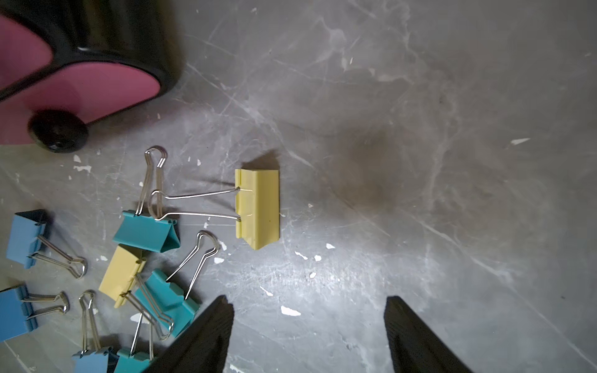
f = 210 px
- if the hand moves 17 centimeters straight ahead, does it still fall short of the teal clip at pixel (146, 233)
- Nope
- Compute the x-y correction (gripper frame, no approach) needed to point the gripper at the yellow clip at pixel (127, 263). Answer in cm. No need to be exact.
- Left by 16 centimeters and down by 5 centimeters
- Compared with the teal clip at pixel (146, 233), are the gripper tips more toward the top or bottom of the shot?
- Bottom
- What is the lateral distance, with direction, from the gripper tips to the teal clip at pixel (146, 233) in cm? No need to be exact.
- Left by 14 centimeters
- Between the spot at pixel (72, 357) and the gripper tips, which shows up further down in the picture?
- The spot at pixel (72, 357)
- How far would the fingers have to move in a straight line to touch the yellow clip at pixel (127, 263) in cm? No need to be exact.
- 18 centimeters
